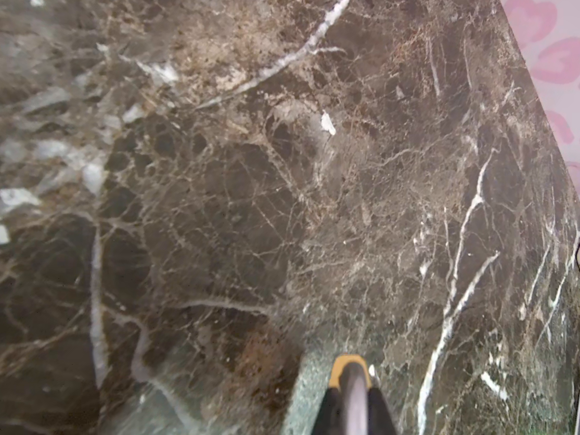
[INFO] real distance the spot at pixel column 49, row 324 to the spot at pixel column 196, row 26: 0.111 m.
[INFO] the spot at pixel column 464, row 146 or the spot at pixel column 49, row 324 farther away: The spot at pixel column 464, row 146.
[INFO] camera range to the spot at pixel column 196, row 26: 0.149 m.
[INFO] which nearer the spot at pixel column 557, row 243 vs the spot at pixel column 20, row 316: The spot at pixel column 20, row 316.
